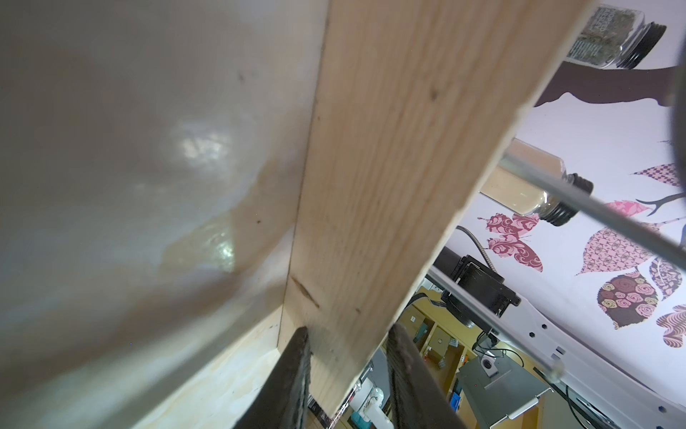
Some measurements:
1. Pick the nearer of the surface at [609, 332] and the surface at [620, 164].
surface at [620, 164]
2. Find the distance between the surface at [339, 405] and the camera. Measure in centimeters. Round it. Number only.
10
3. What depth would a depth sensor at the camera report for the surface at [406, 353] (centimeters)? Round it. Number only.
8
